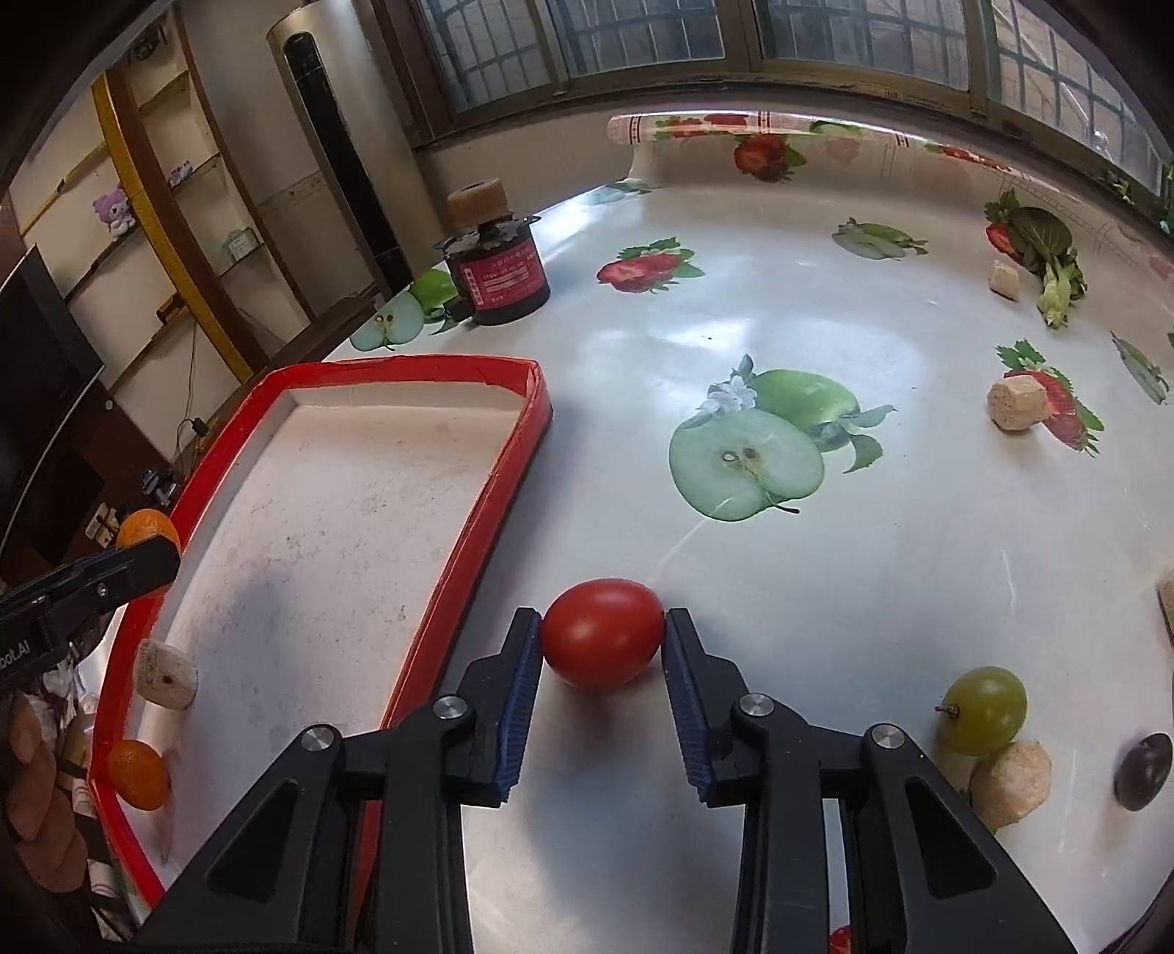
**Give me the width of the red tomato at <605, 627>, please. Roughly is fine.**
1 inch.

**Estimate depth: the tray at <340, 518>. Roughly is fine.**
7 inches.

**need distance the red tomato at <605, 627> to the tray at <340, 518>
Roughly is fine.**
6 inches.

